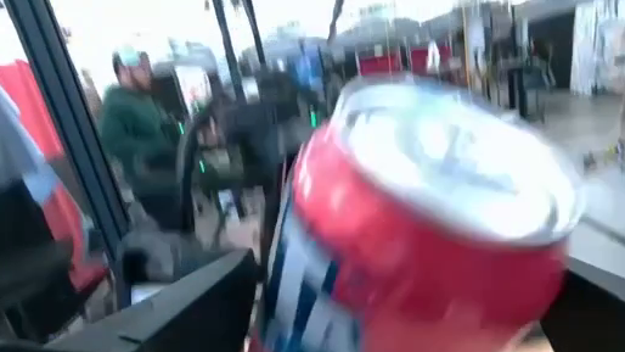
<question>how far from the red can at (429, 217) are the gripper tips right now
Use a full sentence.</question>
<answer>Right now, the red can at (429, 217) is 5.0 centimeters from the gripper tips.</answer>
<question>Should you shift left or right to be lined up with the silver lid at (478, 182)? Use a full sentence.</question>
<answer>With the gripper as reference, the silver lid at (478, 182) sits to the right.</answer>
